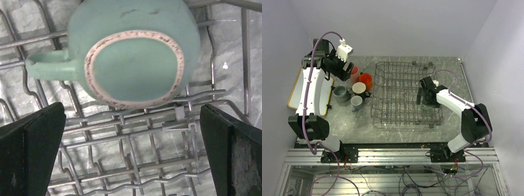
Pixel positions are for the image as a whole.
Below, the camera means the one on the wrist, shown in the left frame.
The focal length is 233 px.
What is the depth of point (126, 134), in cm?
21.2
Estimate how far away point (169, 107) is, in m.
0.21
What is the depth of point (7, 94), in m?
0.20
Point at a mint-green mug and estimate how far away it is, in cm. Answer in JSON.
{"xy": [136, 29], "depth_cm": 11.0}
